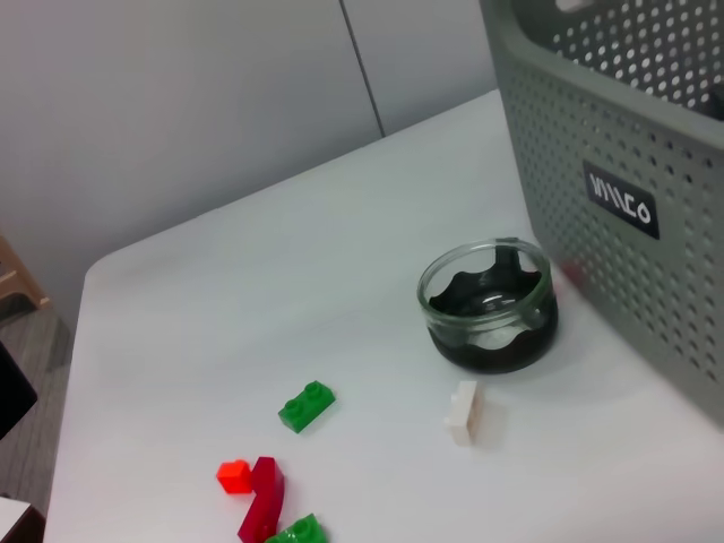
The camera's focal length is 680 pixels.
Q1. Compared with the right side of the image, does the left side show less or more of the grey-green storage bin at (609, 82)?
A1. Less.

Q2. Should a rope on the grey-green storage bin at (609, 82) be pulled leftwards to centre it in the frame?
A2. Yes.

